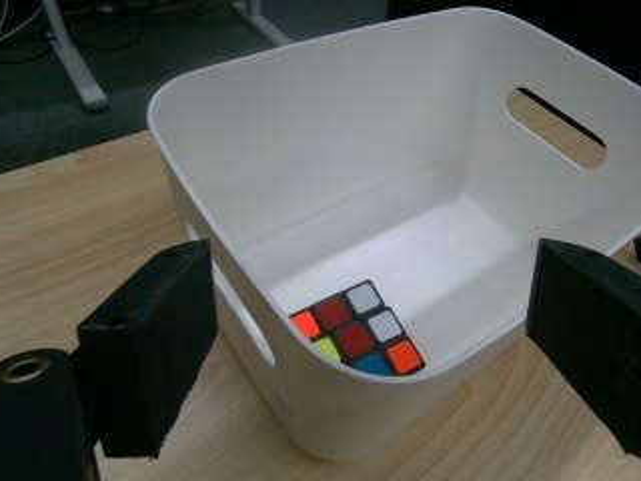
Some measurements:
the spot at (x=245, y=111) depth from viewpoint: 24 cm
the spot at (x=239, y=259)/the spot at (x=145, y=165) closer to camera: the spot at (x=239, y=259)
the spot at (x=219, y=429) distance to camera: 25 cm
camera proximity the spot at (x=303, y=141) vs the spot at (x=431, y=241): the spot at (x=303, y=141)
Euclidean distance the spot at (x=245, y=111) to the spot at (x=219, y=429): 18 cm
